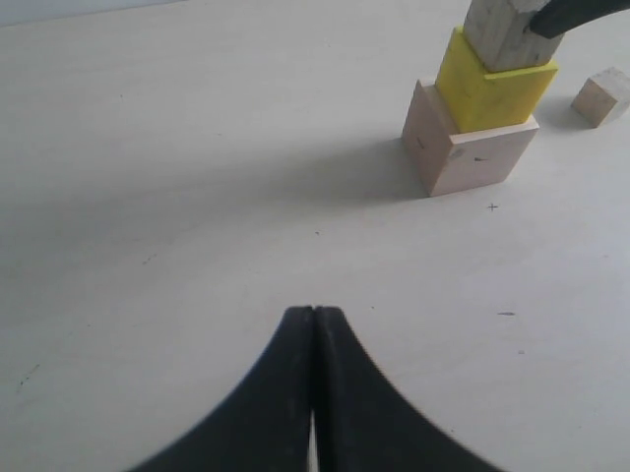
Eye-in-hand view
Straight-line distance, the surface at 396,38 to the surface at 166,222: 35.1 cm.
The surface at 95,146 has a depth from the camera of 48.6 cm.
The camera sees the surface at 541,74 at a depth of 36.3 cm.
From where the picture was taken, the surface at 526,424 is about 35.7 cm away.
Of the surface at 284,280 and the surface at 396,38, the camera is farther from the surface at 396,38.
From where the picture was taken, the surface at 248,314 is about 39.7 cm away.
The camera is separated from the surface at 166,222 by 44.1 cm.
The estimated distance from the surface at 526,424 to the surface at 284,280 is 21.1 cm.
